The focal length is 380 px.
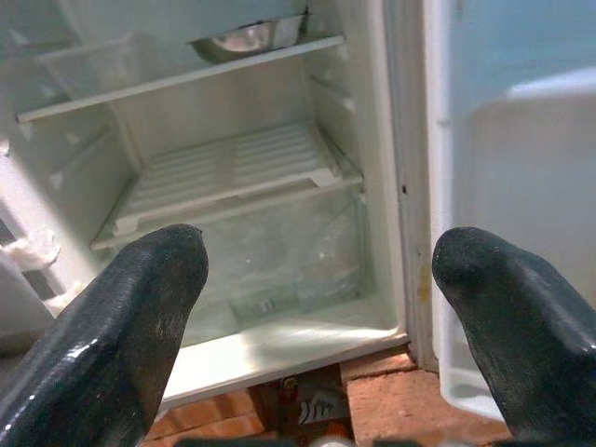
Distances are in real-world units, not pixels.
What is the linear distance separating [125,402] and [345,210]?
0.494 meters

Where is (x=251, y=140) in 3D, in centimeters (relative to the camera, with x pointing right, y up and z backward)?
(-8.2, 14.3, -66.9)

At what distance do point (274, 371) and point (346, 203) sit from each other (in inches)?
10.57

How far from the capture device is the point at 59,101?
0.427 metres

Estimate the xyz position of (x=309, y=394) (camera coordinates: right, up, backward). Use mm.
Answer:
(22, -346, -757)

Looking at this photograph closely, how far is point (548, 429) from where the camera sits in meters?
0.065

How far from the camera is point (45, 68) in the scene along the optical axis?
0.406 m

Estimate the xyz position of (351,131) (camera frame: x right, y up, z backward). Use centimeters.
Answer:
(7.1, 12.0, -50.8)

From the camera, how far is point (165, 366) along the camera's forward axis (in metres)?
0.078

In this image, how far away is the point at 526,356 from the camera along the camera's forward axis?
0.068 metres

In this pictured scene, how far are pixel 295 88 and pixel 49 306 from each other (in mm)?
512

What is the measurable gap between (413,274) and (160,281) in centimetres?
41.7

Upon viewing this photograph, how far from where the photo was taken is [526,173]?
0.288 meters

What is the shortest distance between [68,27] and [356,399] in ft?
2.312

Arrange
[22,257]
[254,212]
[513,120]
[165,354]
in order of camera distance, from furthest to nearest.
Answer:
[254,212] > [22,257] > [513,120] > [165,354]

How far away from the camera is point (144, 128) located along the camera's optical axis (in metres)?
0.688

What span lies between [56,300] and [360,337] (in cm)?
40.4

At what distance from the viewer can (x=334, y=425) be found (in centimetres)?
69.1

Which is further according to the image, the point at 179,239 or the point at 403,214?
the point at 403,214

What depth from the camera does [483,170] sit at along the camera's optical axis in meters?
0.292

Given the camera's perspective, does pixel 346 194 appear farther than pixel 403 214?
Yes

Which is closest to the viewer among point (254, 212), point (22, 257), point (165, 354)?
point (165, 354)

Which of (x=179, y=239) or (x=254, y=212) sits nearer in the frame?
(x=179, y=239)
